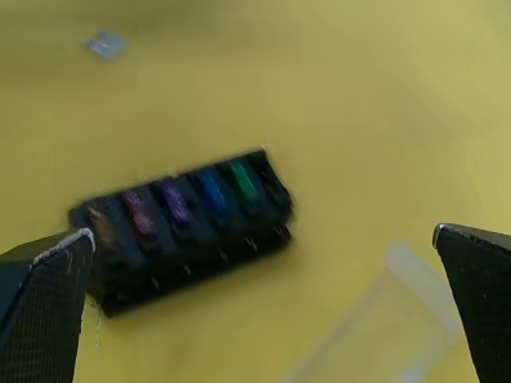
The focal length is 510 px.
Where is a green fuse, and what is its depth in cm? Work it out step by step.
Pixel: (247, 187)
Edges: (233, 162), (255, 201)
Apparent size = sqrt((255 - 233)**2 + (201 - 162)**2) = 45 px
Actual size ~ 2.0 cm
Distance from the camera = focal length * actual size / apparent size = 510 * 2.0 / 45 = 22.7 cm
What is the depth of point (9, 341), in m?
0.06
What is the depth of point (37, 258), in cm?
7.8
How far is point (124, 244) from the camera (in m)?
0.19
